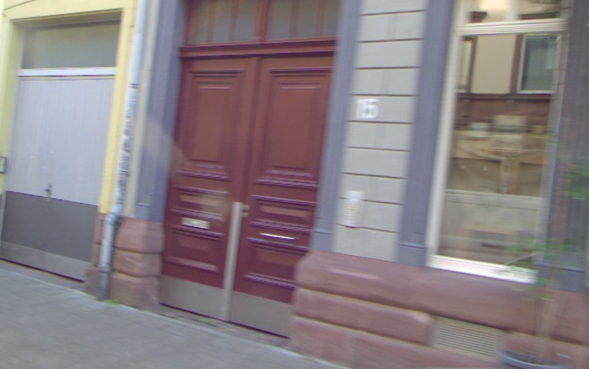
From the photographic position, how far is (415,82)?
538 cm

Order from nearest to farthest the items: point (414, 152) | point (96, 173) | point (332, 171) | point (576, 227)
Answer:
point (576, 227) → point (414, 152) → point (332, 171) → point (96, 173)

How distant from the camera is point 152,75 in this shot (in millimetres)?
7018

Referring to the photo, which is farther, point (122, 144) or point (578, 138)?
point (122, 144)

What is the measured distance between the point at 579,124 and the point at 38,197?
7.14 metres

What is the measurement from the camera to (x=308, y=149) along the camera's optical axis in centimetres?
620

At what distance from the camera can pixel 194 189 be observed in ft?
22.5

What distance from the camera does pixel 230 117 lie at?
6.75m

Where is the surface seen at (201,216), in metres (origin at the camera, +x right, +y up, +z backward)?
(-1.10, -0.36, -6.79)

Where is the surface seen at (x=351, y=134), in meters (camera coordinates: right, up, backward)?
(0.55, 0.47, -5.63)

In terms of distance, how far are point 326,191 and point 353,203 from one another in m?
0.33

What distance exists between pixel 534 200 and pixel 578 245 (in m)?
0.95

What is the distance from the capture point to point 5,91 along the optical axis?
869cm

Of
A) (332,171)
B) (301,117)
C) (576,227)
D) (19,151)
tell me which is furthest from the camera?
(19,151)

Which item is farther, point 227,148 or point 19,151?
point 19,151

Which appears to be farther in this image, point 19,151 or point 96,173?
point 19,151

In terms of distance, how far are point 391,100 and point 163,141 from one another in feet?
9.60

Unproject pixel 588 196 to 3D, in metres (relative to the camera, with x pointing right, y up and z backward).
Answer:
(2.28, -0.09, -4.54)

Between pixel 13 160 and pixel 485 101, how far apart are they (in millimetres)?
7558

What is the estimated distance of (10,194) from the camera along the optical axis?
870 cm

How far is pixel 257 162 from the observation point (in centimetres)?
643

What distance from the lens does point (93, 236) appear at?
25.2 feet

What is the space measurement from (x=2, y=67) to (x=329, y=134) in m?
5.68
